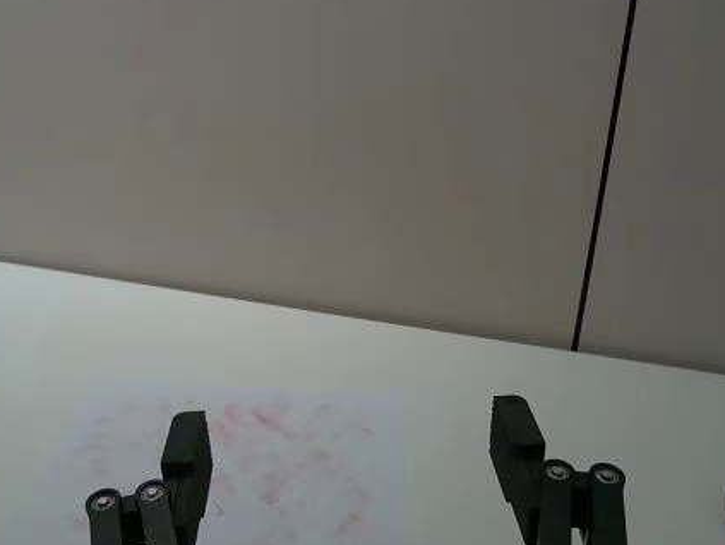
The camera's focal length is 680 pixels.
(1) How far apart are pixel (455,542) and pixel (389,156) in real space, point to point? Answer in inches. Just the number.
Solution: 10.7
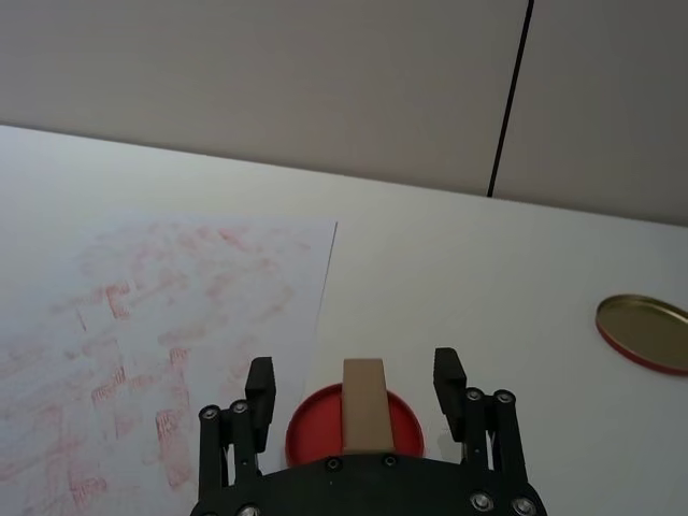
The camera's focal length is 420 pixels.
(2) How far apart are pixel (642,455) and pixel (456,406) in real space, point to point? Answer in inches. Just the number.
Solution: 4.7
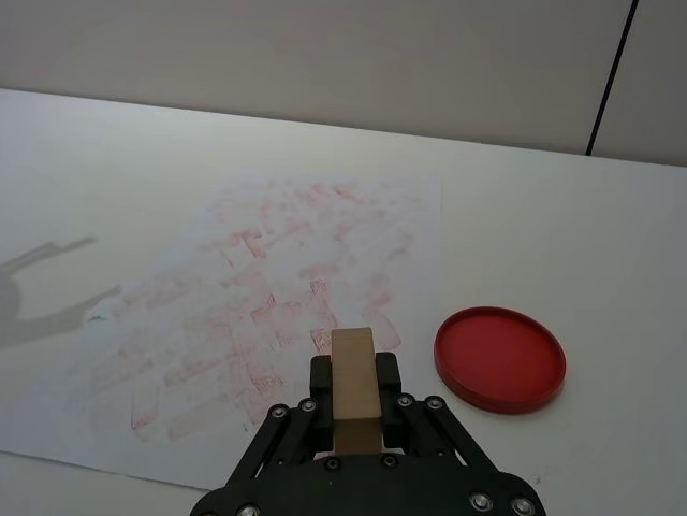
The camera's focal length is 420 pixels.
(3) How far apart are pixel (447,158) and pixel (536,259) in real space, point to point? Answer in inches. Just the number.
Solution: 6.4
